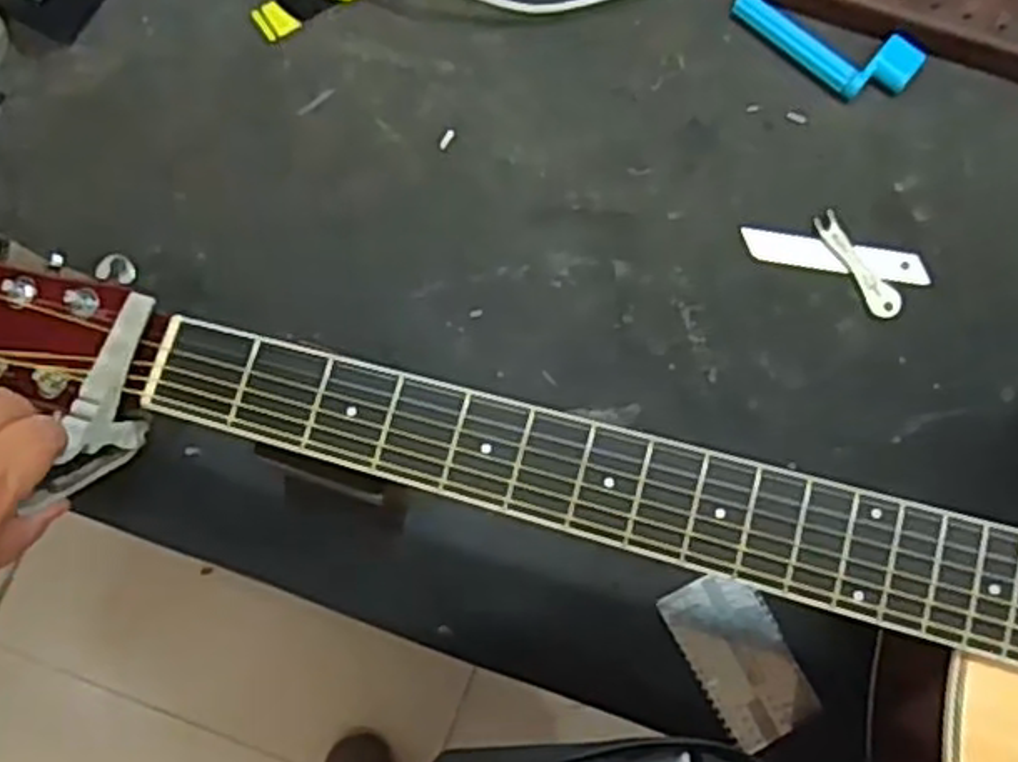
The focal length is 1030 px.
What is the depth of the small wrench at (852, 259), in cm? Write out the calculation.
Edges: (823, 212), (895, 318)
Actual span across the line of sight ~ 7.2 cm
Span in the image = sqrt((895 - 823)**2 + (318 - 212)**2) = 128 px
Depth = focal length * actual span / span in the image = 1030 * 7.2 / 128 = 57.9 cm
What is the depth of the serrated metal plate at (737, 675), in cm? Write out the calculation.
Edges: (696, 579), (785, 738)
Actual span across the line of sight ~ 9.4 cm
Span in the image = sqrt((785 - 696)**2 + (738 - 579)**2) = 182 px
Depth = focal length * actual span / span in the image = 1030 * 9.4 / 182 = 53.2 cm
